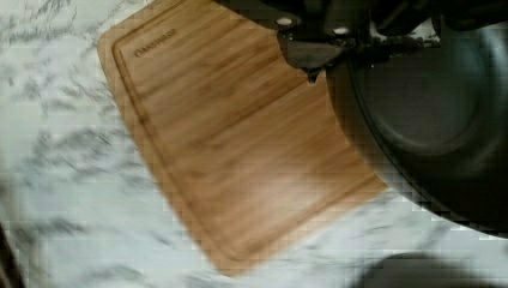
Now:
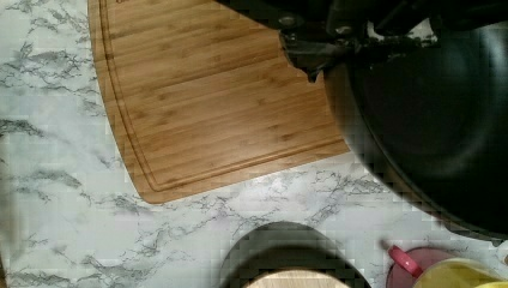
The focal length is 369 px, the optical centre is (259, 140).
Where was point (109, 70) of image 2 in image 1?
[149, 135]
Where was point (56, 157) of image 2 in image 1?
[109, 253]
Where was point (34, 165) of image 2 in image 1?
[81, 267]
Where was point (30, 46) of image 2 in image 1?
[48, 133]
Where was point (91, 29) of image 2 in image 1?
[115, 95]
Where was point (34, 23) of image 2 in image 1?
[45, 107]
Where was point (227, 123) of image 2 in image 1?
[297, 157]
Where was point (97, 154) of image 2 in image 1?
[153, 234]
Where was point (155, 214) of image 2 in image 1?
[239, 287]
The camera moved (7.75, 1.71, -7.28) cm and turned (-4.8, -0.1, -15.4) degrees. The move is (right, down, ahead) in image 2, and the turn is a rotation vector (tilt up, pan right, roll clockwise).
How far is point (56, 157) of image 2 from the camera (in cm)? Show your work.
In image 1: (109, 253)
Lens distortion: small
Corrected for the turn = (109, 253) rotated by (4.8, 0.1, 15.4) degrees = (92, 178)
Shift in x = 92 - 56 = 36 px
Pixels from centre = 92 - 259 = -167 px
Depth = (focal length × move right - pixels from centre × move ahead) / shift = (369 × 7.75 - (-167) × (-7.28)) / 36 = (2859.75 - 1215.76) / 36 = 1643.99 / 36 = 45.7 cm
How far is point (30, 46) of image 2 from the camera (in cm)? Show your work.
In image 1: (48, 133)
Lens distortion: small
Corrected for the turn = (48, 133) rotated by (4.8, 0.1, 15.4) degrees = (60, 46)
Shift in x = 60 - 30 = 30 px
Pixels from centre = 60 - 259 = -199 px
Depth = (focal length × move right - pixels from centre × move ahead) / shift = (369 × 7.75 - (-199) × (-7.28)) / 30 = (2859.75 - 1448.72) / 30 = 1411.03 / 30 = 47.0 cm
